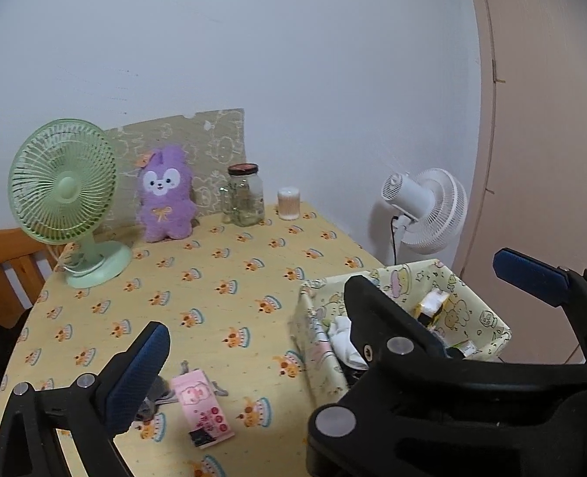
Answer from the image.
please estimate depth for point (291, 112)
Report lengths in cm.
Somewhere near 68.1 cm.
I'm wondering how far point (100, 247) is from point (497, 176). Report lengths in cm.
Around 144.1 cm.
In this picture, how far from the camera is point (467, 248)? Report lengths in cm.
Point (467, 248) sits about 115.8 cm away.
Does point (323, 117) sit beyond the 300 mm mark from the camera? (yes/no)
yes
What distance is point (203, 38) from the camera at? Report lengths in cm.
50.2 cm.
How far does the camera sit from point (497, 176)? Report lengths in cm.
It's about 91.3 cm away.
